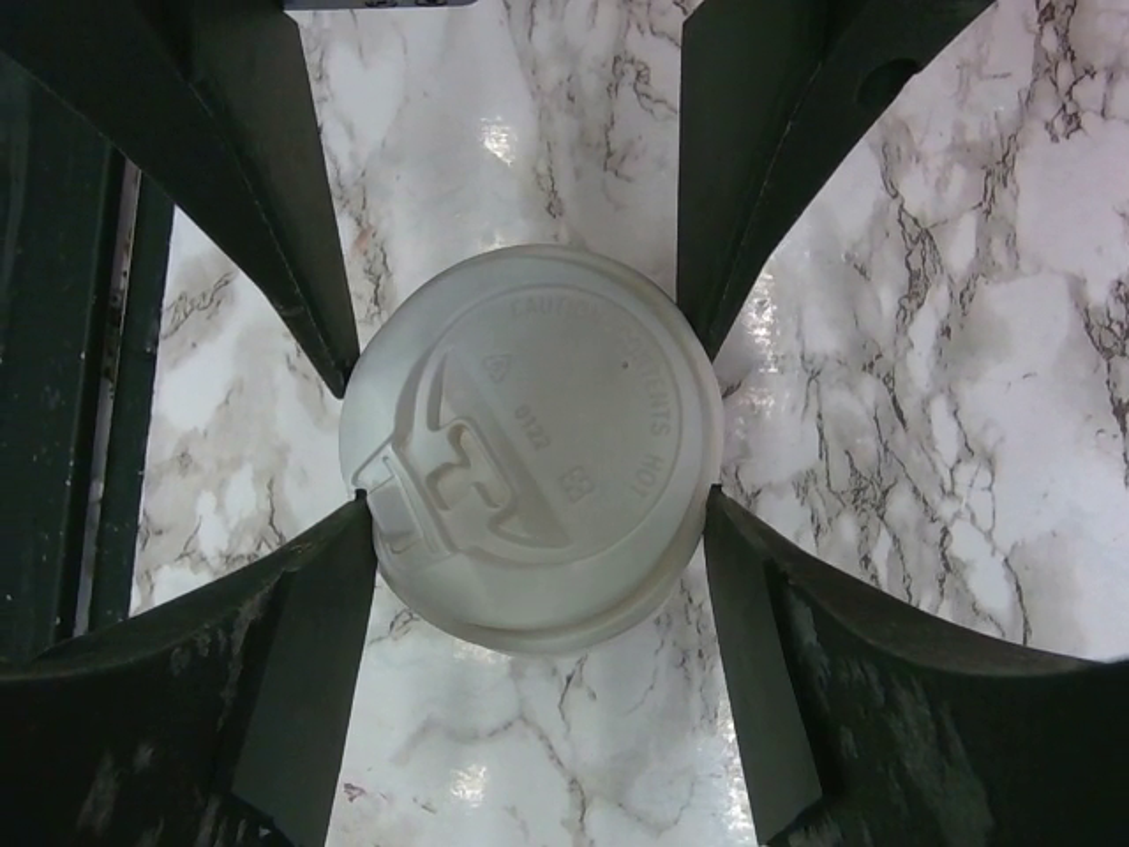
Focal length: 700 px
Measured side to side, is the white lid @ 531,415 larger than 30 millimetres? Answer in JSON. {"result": true}
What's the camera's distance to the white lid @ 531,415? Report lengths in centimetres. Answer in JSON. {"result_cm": 14}
